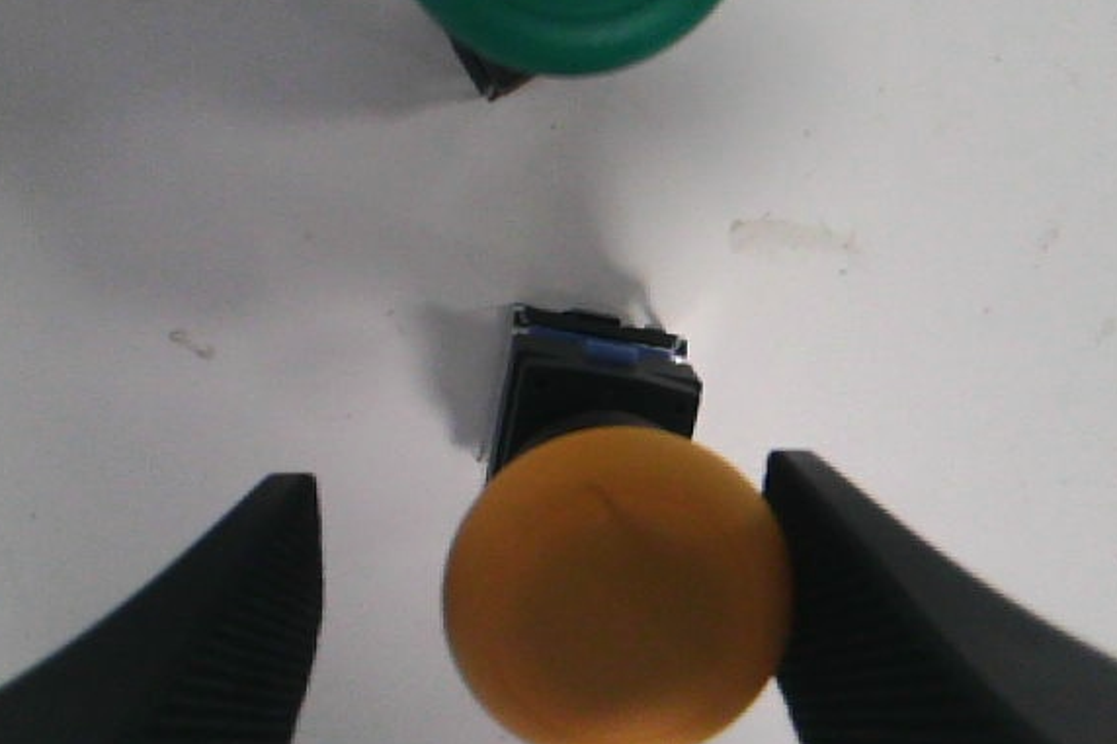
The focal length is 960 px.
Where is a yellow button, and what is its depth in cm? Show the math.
Position in the image: (620, 575)
Endpoints: (444, 595), (789, 595)
Apparent size = 789 - 444 = 345 px
Real size ≈ 3.7 cm
Depth = focal length · real size / apparent size = 960 · 3.7 / 345 = 10.3 cm
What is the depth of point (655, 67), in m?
0.168
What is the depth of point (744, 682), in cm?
10.4
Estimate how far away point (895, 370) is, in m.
0.180
